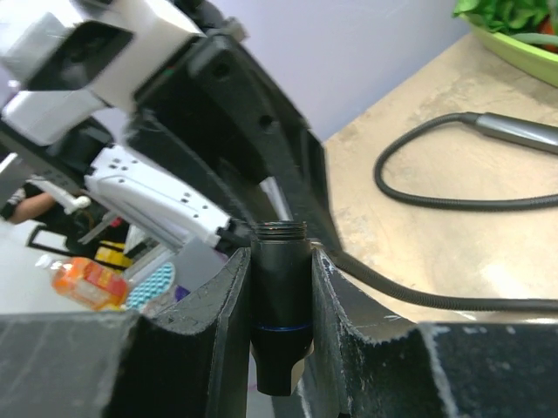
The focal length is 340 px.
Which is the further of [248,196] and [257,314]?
[248,196]

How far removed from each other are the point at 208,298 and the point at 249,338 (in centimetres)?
3.7

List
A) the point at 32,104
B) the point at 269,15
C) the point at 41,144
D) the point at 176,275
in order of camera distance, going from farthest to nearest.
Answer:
the point at 176,275 > the point at 269,15 > the point at 41,144 > the point at 32,104

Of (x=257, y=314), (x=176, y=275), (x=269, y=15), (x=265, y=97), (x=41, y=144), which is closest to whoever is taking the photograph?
(x=257, y=314)

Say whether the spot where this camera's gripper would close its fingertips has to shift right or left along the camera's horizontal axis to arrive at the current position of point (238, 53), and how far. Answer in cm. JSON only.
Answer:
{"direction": "left", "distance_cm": 2.0}

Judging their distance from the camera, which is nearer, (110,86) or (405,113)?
(110,86)

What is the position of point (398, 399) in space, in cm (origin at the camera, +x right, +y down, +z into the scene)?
(1.4, 2.3, 4.3)

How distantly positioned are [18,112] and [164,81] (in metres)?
0.313

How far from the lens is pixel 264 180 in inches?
9.29

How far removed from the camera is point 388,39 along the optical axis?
2.244ft

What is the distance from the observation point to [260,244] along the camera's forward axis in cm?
12.6

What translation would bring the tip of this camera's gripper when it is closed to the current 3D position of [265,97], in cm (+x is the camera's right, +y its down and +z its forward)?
(-0.9, -7.5, 1.9)

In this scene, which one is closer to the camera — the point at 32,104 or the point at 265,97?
the point at 265,97

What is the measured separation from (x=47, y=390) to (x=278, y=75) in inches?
28.23

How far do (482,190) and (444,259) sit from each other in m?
0.113

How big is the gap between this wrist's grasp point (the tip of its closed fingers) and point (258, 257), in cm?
2.5

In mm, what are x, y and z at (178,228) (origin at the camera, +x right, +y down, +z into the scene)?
(-266, 35, 848)

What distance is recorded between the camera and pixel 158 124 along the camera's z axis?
0.551 ft

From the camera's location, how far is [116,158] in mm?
467

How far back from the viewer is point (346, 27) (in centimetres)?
65.7

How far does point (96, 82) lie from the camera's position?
0.550 ft

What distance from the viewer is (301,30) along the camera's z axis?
0.646m

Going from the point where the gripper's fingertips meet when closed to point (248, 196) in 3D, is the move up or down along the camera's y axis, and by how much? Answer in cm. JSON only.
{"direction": "up", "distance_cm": 2.8}

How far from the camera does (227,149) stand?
0.679 ft

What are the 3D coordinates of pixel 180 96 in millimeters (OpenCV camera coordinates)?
(-53, -60, 174)

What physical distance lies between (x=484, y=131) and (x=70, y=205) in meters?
1.473

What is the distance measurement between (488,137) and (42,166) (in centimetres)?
61.7
